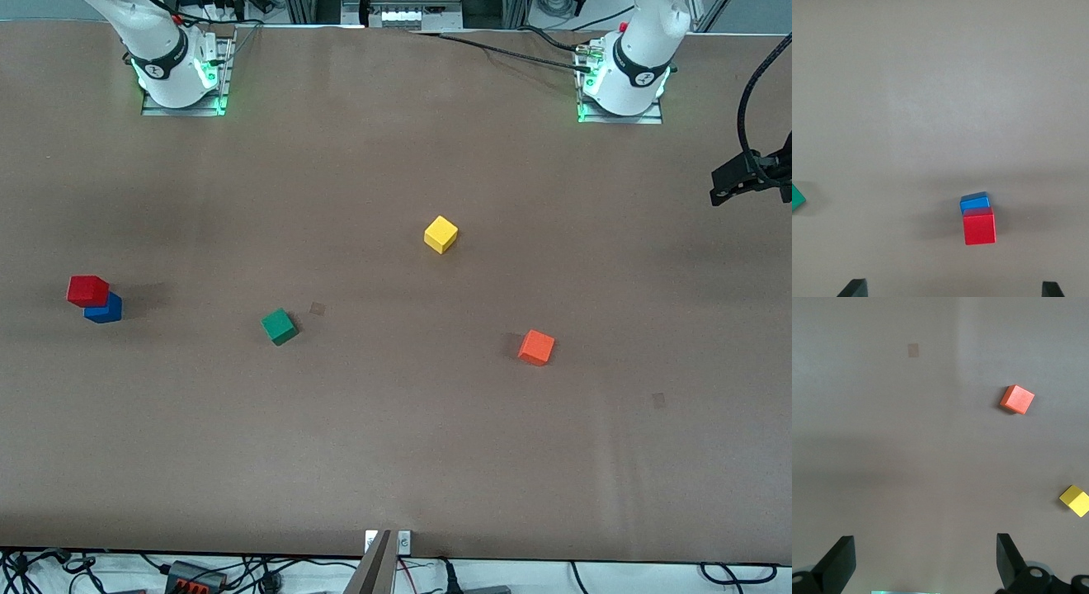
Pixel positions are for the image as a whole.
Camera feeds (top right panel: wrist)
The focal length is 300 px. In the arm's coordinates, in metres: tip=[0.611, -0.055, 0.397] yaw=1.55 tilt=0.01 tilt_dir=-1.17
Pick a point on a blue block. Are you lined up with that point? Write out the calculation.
Blue block: at (975, 202)
Spot straight below the gripper: (971, 186)
Error right in the picture ≈ 0.007 m
Error up in the picture ≈ -0.023 m
Picture right, in the arm's axes = (cos(yaw), sin(yaw)) = (cos(1.55), sin(1.55)) = (0.021, 1.000)
Picture up, in the arm's axes = (-sin(yaw), cos(yaw)) = (-1.000, 0.021)
Move = error right × picture right + error up × picture up = 0.007 × (0.021, 1.000) + (-0.023) × (-1.000, 0.021) = (0.023, 0.007) m
New position = tip + move = (0.611, -0.055) + (0.023, 0.007) = (0.634, -0.048) m
Length of the move = √(0.023² + 0.007²) = 0.024 m
Lined up (within 0.02 m)? 0.024 ≥ 0.02, so no
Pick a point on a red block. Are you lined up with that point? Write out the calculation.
Red block: at (978, 226)
Spot straight below the gripper: (971, 186)
Error right in the picture ≈ 0.012 m
Error up in the picture ≈ -0.052 m
Picture right, in the arm's axes = (cos(yaw), sin(yaw)) = (cos(1.55), sin(1.55)) = (0.021, 1.000)
Picture up, in the arm's axes = (-sin(yaw), cos(yaw)) = (-1.000, 0.021)
Move = error right × picture right + error up × picture up = 0.012 × (0.021, 1.000) + (-0.052) × (-1.000, 0.021) = (0.052, 0.011) m
New position = tip + move = (0.611, -0.055) + (0.052, 0.011) = (0.663, -0.044) m
Length of the move = √(0.052² + 0.011²) = 0.053 m
Lined up (within 0.02 m)? 0.053 ≥ 0.02, so no
